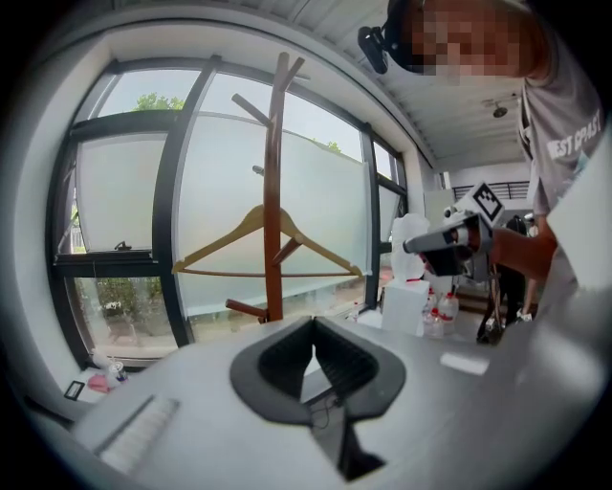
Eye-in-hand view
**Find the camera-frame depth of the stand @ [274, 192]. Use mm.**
257

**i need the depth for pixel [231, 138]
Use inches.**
28.8

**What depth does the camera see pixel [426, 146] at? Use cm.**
173.4

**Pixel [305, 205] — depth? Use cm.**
104.6

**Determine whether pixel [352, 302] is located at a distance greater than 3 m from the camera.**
No.

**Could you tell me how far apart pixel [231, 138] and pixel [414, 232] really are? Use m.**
1.336

